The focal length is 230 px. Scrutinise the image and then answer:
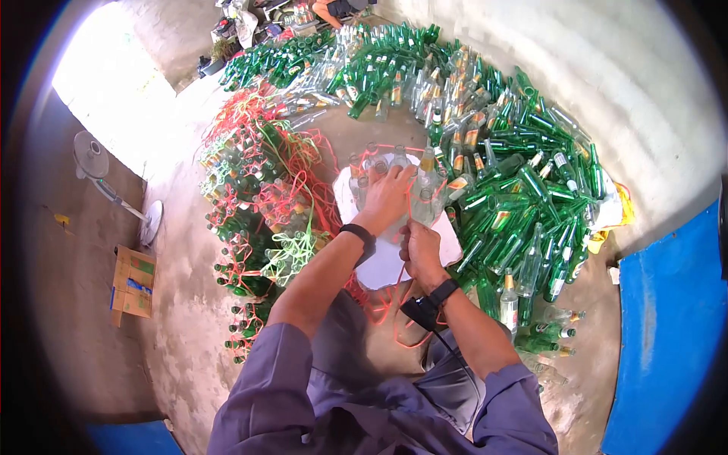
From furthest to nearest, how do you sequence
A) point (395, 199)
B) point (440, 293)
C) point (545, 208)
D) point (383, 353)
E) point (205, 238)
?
point (205, 238) > point (383, 353) > point (545, 208) > point (395, 199) > point (440, 293)

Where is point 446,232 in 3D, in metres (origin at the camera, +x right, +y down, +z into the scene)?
(0.212, 0.015, 0.726)

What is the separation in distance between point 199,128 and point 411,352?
2406mm

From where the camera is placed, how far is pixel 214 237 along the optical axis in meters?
1.041

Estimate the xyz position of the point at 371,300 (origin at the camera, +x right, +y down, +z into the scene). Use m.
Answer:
(-0.032, 0.271, 0.841)

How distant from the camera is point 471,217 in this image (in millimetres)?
893

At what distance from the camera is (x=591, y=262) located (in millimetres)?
767

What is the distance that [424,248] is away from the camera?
40.7cm

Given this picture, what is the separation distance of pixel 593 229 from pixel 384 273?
37.89 inches

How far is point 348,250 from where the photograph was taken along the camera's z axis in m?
0.382

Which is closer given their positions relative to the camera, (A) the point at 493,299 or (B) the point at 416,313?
(B) the point at 416,313

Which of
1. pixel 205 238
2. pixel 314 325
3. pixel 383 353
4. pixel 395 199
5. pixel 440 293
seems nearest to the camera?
pixel 314 325

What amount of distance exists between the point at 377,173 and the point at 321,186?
0.599 metres

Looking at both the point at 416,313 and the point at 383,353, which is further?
the point at 383,353

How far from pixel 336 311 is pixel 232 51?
13.376 feet

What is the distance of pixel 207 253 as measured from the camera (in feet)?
3.412

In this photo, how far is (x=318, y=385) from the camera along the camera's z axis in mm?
385

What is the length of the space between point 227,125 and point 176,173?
622 millimetres

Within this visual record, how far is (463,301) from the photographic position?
35.9cm

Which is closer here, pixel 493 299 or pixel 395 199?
pixel 395 199

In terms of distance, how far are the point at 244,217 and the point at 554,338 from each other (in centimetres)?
131.2

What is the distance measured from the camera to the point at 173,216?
3.878ft

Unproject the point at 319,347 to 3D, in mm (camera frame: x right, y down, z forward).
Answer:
(-120, 238, 411)
